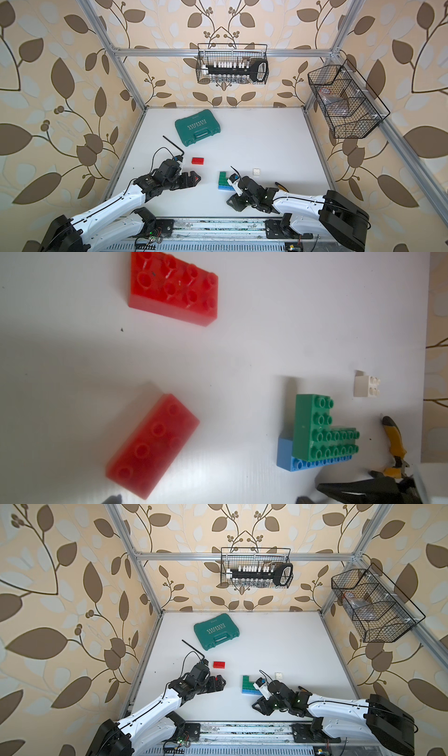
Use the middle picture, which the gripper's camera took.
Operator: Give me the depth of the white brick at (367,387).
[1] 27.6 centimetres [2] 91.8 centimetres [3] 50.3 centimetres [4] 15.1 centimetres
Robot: [1]
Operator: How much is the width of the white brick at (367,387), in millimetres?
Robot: 36 millimetres
